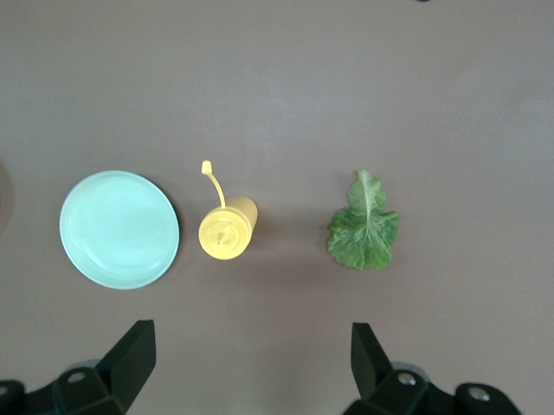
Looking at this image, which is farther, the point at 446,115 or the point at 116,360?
the point at 446,115

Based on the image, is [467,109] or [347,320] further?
[347,320]

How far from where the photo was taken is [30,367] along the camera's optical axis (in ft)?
2.026

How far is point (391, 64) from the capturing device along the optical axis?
1.732 feet

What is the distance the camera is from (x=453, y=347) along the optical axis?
1.964 feet

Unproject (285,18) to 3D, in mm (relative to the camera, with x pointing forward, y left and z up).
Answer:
(520, -10, 298)

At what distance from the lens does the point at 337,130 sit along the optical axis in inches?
21.46

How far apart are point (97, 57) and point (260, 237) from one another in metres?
0.394

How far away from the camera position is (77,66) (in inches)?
21.12

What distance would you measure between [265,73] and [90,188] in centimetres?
34.4

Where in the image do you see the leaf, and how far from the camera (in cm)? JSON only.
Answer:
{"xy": [363, 229], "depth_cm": 55.6}

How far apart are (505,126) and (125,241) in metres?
0.661

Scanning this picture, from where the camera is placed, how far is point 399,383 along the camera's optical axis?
0.335ft

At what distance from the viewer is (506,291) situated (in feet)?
1.908

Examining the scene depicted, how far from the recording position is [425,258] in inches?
22.65

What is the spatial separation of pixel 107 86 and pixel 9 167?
222mm

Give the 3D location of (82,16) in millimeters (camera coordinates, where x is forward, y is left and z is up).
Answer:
(525, 311, 305)

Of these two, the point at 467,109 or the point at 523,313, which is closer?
the point at 467,109
